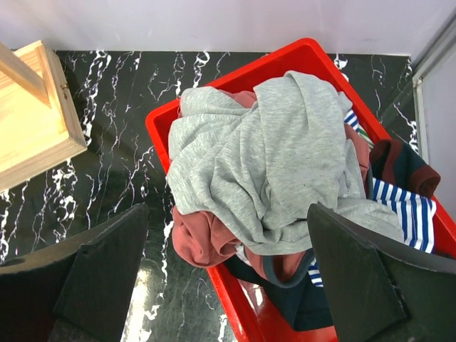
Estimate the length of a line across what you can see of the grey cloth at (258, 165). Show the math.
Actual size ≈ 22.2 cm
Edges: (167, 177), (355, 154)
Size in pixels = sqrt((355 - 167)^2 + (177 - 154)^2) = 189 px
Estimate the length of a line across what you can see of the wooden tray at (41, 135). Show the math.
Actual size ≈ 24.3 cm
Edges: (43, 45), (43, 171)
Size in pixels = 171 - 45 = 126 px
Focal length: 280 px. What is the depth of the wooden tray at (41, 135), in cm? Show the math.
Distance = focal length * actual size / size in pixels = 280 * 24.3 / 126 = 54.0 cm
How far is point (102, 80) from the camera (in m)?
0.55
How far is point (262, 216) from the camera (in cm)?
29.2
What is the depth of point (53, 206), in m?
0.48
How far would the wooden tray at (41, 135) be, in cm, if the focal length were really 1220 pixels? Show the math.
Distance = focal length * actual size / size in pixels = 1220 * 24.3 / 126 = 235.3 cm
